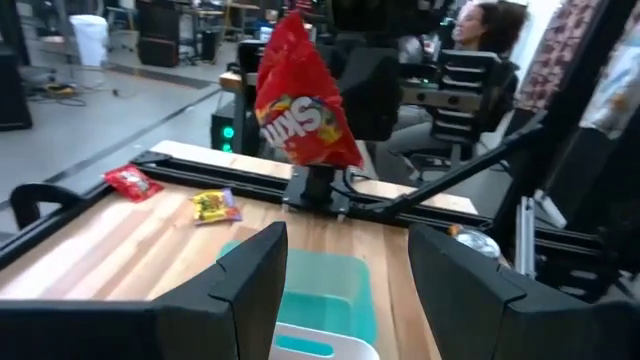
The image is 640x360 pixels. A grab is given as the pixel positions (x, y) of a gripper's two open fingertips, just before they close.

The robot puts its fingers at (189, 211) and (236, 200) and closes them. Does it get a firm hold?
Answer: Yes

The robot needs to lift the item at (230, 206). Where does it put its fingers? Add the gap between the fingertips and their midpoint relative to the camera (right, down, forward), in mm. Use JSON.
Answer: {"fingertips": [[190, 214], [238, 204]], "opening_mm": 87, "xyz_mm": [-188, 47, 573]}

